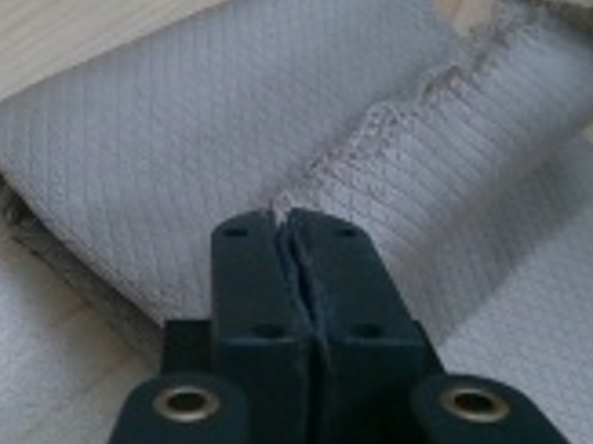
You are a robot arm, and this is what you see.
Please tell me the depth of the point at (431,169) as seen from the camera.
Roughly 12.2 cm
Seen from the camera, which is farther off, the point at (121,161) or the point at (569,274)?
The point at (569,274)
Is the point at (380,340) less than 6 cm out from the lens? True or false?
False
